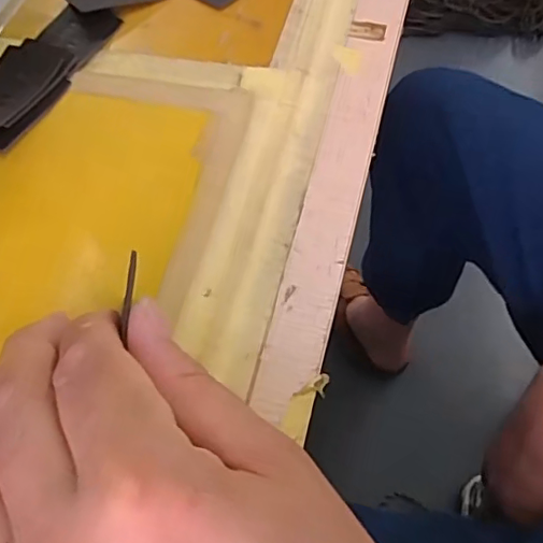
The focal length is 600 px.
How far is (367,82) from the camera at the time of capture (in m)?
0.31

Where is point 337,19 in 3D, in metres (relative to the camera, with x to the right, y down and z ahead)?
(0.035, -0.136, 0.332)

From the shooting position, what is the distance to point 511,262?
1.766ft

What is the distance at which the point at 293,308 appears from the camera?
0.24m

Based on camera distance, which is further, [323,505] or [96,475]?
[323,505]

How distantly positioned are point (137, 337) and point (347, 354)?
0.88 metres

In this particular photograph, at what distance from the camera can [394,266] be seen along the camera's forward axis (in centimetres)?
73.5

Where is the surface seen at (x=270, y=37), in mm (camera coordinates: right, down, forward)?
(-1, -125, 325)

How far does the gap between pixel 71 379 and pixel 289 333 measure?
9.4 cm

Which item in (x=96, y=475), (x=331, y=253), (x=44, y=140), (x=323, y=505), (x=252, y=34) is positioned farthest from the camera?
(x=252, y=34)

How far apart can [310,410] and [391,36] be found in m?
0.21

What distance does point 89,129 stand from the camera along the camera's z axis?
283 mm

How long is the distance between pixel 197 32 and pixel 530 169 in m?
0.32

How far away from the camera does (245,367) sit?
0.23 metres

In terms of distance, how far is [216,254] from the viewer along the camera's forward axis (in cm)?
24.9

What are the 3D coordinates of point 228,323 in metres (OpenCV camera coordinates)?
(-0.017, 0.020, 0.233)

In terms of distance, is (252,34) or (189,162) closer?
(189,162)

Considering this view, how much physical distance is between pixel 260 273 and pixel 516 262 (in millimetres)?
361

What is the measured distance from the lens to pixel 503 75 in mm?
1598

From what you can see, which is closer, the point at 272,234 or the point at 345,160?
the point at 272,234

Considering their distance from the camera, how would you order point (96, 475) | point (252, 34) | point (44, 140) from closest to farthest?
point (96, 475) → point (44, 140) → point (252, 34)

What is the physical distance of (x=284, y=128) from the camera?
11.35 inches

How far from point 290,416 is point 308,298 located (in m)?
0.05
